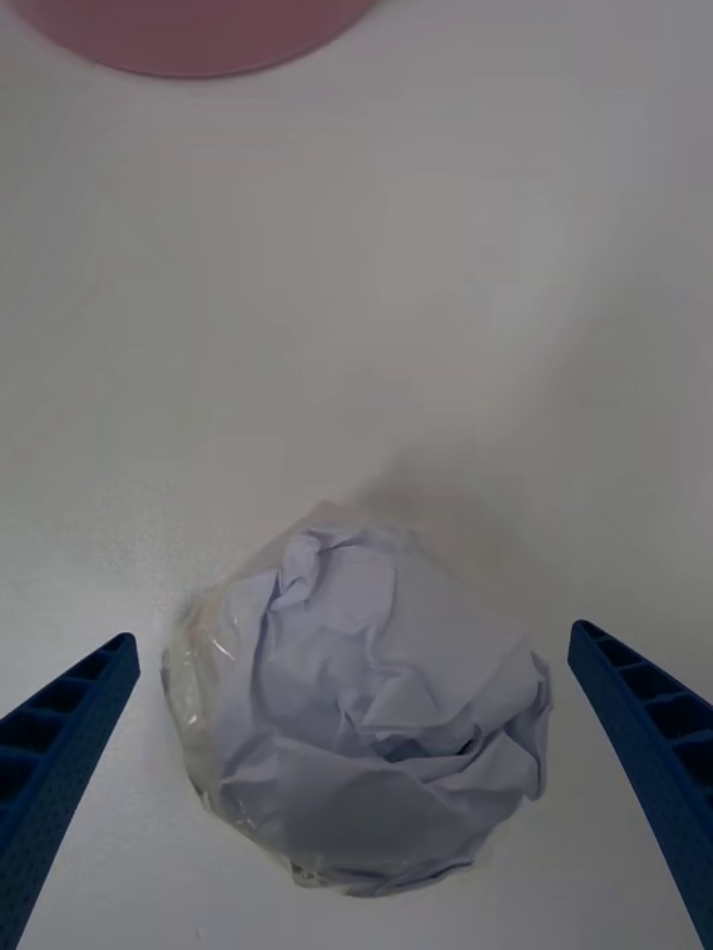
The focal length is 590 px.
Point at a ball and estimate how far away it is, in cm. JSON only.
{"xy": [366, 714], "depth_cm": 8.9}
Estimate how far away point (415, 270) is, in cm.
17.3
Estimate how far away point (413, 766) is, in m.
0.088
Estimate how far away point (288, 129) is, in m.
0.177
